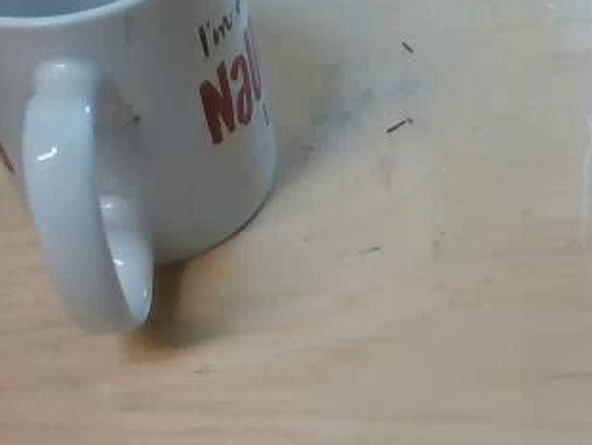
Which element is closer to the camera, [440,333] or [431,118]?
[440,333]

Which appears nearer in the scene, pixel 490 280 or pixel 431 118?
pixel 490 280

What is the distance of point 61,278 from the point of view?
289 mm

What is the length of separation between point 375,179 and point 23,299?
0.365 feet

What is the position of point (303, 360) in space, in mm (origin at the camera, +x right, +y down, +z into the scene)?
(2, 39, 325)

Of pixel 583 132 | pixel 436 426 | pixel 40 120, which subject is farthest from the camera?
pixel 583 132

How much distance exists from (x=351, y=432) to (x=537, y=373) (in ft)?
0.177

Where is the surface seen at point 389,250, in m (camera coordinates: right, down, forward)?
(0.028, 0.008, 0.347)

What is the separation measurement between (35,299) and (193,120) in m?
0.079

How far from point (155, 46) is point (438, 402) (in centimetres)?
11.7

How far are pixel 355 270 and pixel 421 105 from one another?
7.0 centimetres

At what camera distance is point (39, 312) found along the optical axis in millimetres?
348

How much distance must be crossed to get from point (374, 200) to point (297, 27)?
0.084m

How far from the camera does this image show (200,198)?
336 millimetres

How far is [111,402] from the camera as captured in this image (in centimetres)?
32.4

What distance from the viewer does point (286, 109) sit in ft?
1.277

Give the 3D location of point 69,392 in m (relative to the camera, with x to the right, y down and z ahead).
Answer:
(-0.062, 0.047, 0.329)

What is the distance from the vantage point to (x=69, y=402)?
12.86 inches

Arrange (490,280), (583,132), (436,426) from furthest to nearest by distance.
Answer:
(583,132)
(490,280)
(436,426)

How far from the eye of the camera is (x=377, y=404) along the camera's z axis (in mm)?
313

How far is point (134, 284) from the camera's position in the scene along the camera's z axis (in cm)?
31.0

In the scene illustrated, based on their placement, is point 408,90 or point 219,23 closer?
point 219,23

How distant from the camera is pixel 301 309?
1.106 feet
